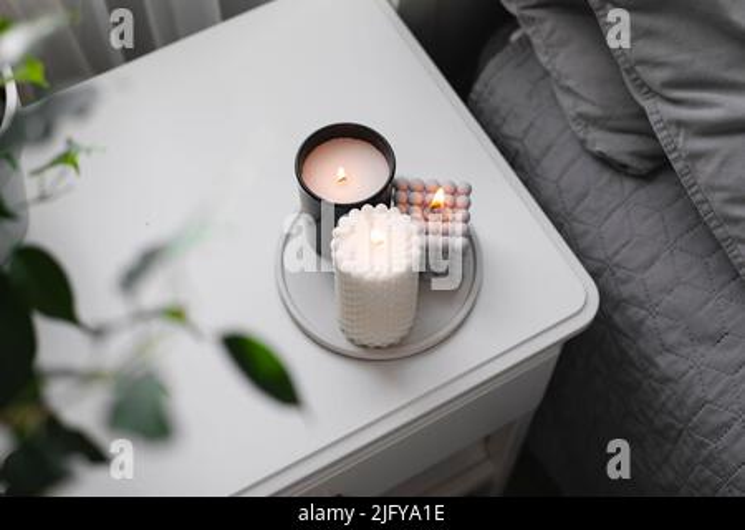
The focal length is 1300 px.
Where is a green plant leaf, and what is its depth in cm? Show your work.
Position in the image: (262, 368)
Endpoints: (227, 335), (298, 403)
Apparent span = √((298 - 227)² + (403 - 335)²) = 98 px
Actual span ≈ 5.2 cm
Depth = focal length × actual span / apparent span = 1300 × 5.2 / 98 = 69.0 cm
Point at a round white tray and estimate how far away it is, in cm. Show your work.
Position in the image: (323, 307)
Endpoints: (282, 300), (471, 308)
Apparent span = √((471 - 282)² + (308 - 300)²) = 189 px
Actual span ≈ 15.8 cm
Depth = focal length × actual span / apparent span = 1300 × 15.8 / 189 = 108.7 cm
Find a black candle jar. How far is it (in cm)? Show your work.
Position in the image: (340, 209)
Endpoints: (313, 247), (363, 126)
Apparent span = √((363 - 313)² + (247 - 126)²) = 131 px
Actual span ≈ 10.5 cm
Depth = focal length × actual span / apparent span = 1300 × 10.5 / 131 = 104.2 cm
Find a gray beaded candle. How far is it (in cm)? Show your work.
Position in the image: (436, 212)
Endpoints: (411, 179), (462, 249)
Apparent span = √((462 - 411)² + (249 - 179)²) = 87 px
Actual span ≈ 7.1 cm
Depth = focal length × actual span / apparent span = 1300 × 7.1 / 87 = 106.1 cm
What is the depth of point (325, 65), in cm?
119.4
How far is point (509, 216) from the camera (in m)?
1.132
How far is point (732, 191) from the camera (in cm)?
108.0
